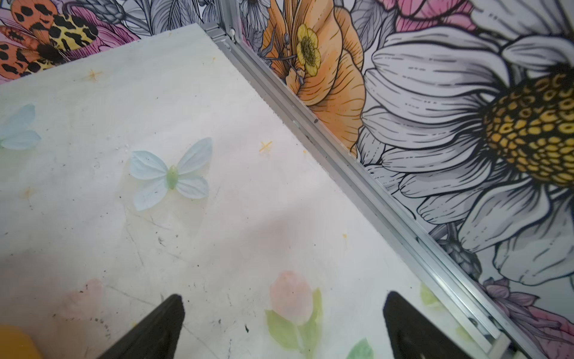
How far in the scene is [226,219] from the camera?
0.753ft

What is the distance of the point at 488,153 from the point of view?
0.606 feet

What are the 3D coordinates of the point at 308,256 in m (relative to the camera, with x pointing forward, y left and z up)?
(0.216, -0.029, -0.069)

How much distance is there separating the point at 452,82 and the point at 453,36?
34mm

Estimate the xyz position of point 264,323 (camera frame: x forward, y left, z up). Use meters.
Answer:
(0.189, 0.017, -0.119)

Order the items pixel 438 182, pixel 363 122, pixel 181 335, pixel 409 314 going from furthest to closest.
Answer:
1. pixel 363 122
2. pixel 438 182
3. pixel 181 335
4. pixel 409 314

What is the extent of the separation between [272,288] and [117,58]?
42.5cm

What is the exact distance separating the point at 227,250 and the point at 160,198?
101mm

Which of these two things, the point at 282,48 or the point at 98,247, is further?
the point at 282,48

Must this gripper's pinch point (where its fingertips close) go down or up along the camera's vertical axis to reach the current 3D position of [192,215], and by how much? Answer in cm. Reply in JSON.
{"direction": "up", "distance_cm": 2.1}

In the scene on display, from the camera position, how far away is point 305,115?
0.34 meters

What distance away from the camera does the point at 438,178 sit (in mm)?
235

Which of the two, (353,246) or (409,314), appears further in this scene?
(353,246)

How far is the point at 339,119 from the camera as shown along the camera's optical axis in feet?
1.06

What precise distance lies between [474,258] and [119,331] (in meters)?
0.39

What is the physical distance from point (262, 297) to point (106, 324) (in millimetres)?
142

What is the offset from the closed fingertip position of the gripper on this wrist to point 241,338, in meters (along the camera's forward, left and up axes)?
(0.088, 0.037, -0.077)

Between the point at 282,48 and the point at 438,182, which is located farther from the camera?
the point at 282,48

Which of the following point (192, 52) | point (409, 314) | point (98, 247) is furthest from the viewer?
point (192, 52)

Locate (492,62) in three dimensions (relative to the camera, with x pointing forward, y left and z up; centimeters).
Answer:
(15.7, -16.4, 9.1)

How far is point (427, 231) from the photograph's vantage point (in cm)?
28.0

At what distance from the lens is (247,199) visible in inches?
9.48

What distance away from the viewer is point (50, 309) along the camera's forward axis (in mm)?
187

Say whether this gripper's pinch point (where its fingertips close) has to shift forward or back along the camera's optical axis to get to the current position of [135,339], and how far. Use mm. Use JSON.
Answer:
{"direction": "back", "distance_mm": 27}

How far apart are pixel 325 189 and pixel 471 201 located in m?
0.15

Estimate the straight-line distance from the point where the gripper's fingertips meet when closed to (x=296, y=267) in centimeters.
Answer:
12.0

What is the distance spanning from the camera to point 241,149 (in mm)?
272
